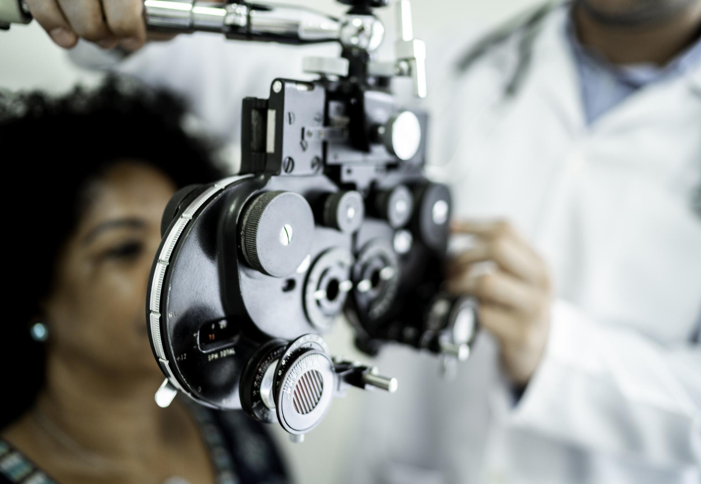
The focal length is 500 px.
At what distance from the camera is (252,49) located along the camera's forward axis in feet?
2.45

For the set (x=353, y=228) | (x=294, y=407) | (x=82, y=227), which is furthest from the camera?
(x=82, y=227)

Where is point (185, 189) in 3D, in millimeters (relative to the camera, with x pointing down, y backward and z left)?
(-36, -341, 113)

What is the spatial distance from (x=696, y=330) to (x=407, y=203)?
54 cm

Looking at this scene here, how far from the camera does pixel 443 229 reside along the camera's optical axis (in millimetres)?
542

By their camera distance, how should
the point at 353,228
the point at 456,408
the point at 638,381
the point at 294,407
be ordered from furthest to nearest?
the point at 456,408 > the point at 638,381 > the point at 353,228 > the point at 294,407

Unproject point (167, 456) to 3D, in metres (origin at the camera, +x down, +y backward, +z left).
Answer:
(0.29, -0.67, 0.25)

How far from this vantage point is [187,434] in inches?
29.1

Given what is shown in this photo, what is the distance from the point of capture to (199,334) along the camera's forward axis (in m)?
0.33

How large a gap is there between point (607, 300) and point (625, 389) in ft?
0.46

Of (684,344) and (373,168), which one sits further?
(684,344)

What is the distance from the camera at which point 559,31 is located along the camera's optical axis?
33.9 inches

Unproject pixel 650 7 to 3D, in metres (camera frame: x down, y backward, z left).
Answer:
(-0.33, -0.70, -0.42)

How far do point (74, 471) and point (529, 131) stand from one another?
797mm

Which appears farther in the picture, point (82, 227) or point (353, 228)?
point (82, 227)

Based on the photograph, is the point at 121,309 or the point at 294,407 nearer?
the point at 294,407

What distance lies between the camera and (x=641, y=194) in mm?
743

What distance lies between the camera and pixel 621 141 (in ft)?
2.51

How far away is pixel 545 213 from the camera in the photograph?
0.80 meters

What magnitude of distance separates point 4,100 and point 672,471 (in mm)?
953

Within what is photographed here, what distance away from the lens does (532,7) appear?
976mm

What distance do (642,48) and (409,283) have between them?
23.2 inches

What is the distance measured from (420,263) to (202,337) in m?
0.28
